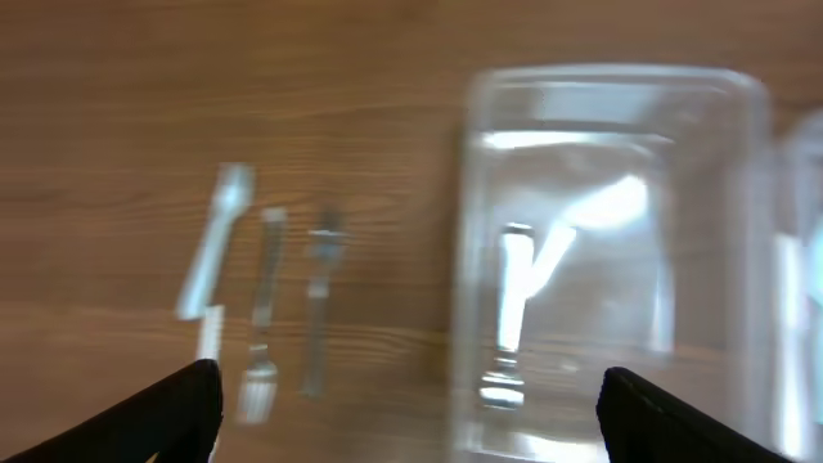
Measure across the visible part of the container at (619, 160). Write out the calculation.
Physical size: about 26.5 cm
Opposite edges: (457, 263), (774, 263)
Size in pixels = 774 - 457 = 317 px
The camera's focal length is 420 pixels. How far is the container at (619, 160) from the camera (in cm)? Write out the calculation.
Depth = focal length * physical size / size in pixels = 420 * 26.5 / 317 = 35.1 cm
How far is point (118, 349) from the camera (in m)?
0.42
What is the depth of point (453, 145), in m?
0.39
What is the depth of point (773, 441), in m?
0.33
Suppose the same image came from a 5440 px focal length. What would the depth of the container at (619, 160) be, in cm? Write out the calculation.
Depth = focal length * physical size / size in pixels = 5440 * 26.5 / 317 = 454.8 cm
